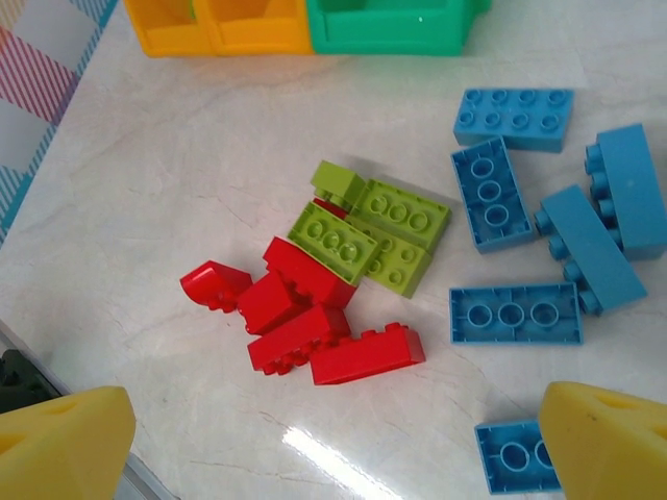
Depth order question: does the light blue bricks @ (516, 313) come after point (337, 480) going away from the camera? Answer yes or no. No.
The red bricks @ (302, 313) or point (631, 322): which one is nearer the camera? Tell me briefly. Point (631, 322) is closer to the camera.
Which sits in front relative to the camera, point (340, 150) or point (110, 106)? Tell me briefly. Point (340, 150) is in front.
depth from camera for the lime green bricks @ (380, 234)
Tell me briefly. Its depth is about 269 millimeters.
